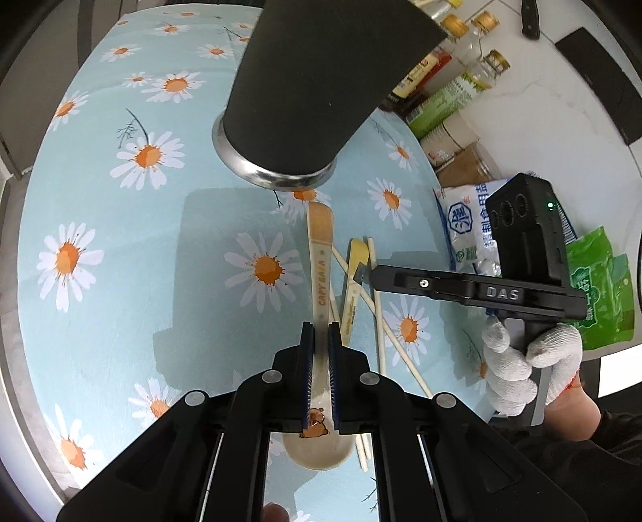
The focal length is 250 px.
pixel (333, 202)/the orange spoon at (321, 256) farther from lens = Pixel (333, 202).
pixel (343, 390) depth (from camera) = 7.6 centimetres.
pixel (434, 332) z-depth = 22.4 centimetres.
pixel (381, 282) distance to camera = 17.7 centimetres.
depth to pixel (502, 138) = 25.8 centimetres.
pixel (430, 77) depth = 26.2 centimetres.
pixel (355, 80) range from camera = 10.6 centimetres.
